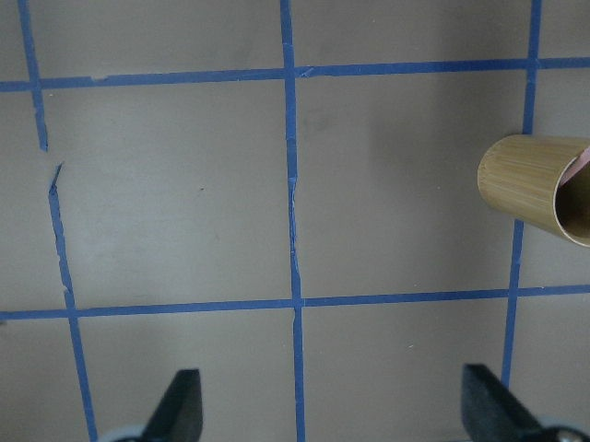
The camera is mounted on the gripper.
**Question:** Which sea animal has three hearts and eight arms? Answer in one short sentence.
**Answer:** The octopus has three hearts and eight arms.

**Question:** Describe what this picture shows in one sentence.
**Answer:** A tan, cup-like object lies on its side at the right of a grey surface marked with a grid of blue lines, with dark gripper fingers at the bottom edge.

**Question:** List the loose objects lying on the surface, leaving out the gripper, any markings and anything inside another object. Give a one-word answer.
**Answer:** Cup

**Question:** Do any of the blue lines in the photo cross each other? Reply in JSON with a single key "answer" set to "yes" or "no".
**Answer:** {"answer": "yes"}

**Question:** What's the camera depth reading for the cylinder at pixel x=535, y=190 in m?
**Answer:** 0.341 m

